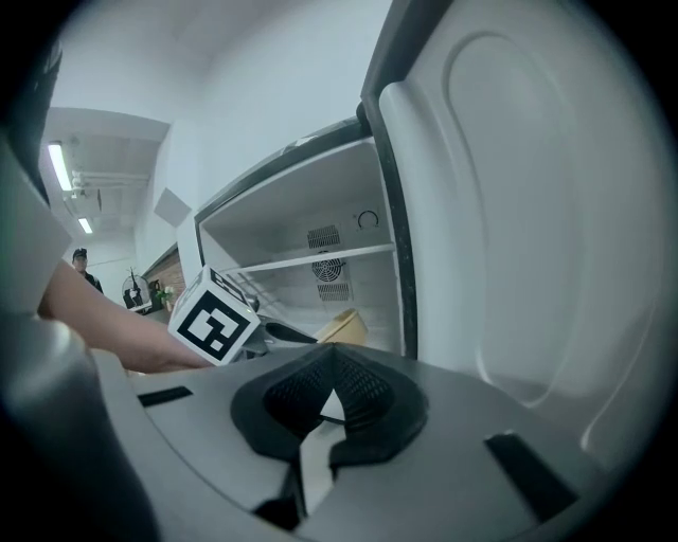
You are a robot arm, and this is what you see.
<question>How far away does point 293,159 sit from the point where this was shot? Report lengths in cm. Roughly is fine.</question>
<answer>17 cm</answer>
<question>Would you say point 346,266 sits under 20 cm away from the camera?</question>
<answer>no</answer>
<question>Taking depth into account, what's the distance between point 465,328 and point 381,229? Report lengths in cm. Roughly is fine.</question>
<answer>31 cm</answer>
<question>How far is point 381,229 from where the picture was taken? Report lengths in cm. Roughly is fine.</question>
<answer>35 cm</answer>
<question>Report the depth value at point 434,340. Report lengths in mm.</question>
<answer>75 mm</answer>
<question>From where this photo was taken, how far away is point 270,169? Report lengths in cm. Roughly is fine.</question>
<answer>18 cm</answer>
